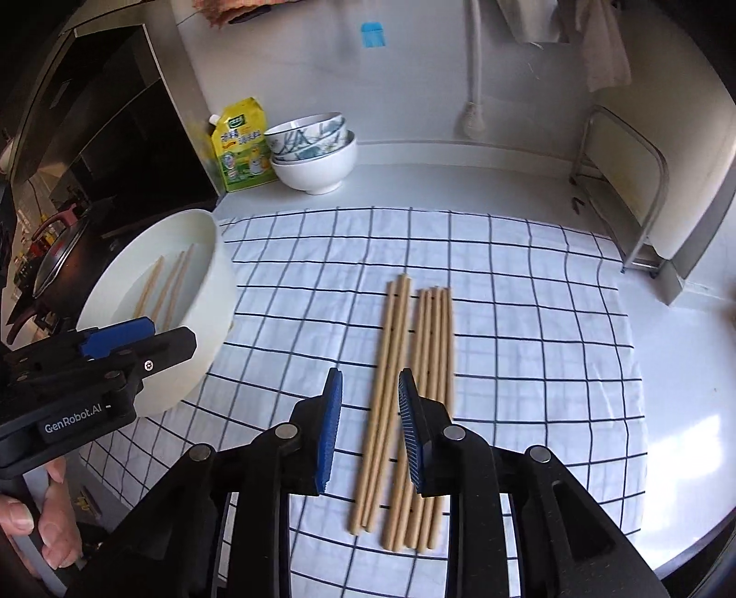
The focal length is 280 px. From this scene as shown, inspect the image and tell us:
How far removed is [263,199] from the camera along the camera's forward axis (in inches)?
17.69

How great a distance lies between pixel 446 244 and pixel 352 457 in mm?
242

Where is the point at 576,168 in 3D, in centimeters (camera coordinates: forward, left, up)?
(34.5, -35.9, 25.4)

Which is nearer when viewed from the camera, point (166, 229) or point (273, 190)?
point (166, 229)

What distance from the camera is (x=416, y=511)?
0.568 feet

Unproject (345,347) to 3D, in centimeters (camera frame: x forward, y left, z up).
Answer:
(26.3, 2.2, -3.1)

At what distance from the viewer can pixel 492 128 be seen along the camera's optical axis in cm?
35.3

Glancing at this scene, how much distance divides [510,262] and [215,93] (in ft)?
1.89

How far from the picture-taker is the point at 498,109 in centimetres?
32.2

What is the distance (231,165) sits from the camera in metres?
0.45

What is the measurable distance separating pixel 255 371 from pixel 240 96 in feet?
1.56

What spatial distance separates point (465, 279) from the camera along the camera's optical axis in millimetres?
286

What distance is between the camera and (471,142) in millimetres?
390

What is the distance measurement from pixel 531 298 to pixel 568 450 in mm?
157

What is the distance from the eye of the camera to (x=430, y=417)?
86 mm

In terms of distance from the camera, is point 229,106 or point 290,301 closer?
point 290,301

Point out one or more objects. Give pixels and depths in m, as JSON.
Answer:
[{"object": "chopsticks", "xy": [433, 368], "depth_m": 0.234}, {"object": "checked cloth", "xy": [529, 322], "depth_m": 0.246}]

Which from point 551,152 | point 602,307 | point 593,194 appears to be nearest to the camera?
point 602,307
